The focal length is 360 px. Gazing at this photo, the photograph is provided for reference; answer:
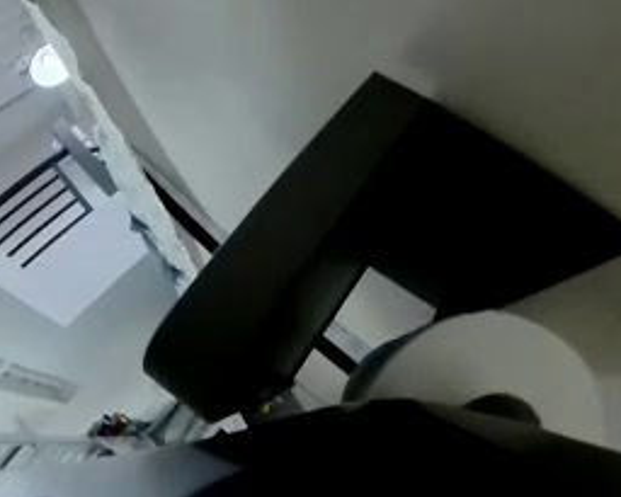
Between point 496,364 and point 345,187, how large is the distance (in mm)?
78

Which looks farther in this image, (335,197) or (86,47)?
(86,47)

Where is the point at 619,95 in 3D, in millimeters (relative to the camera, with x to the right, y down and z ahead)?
(66, -34, 58)

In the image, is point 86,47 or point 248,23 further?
point 86,47

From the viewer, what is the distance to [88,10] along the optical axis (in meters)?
0.30

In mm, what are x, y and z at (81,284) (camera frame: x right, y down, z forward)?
(-1597, 258, 2489)

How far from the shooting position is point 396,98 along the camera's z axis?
0.322 ft

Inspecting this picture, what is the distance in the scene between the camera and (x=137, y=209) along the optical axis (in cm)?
108.9

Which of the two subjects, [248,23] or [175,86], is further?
[175,86]

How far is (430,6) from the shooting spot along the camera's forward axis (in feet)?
0.26

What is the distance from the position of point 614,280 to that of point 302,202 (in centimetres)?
10.9

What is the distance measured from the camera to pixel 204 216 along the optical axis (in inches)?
32.69

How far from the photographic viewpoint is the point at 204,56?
19.5 centimetres

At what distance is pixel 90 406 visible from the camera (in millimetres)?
3269

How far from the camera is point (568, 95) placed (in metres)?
0.07

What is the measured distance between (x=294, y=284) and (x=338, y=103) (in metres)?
0.09

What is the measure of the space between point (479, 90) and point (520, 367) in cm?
9.1
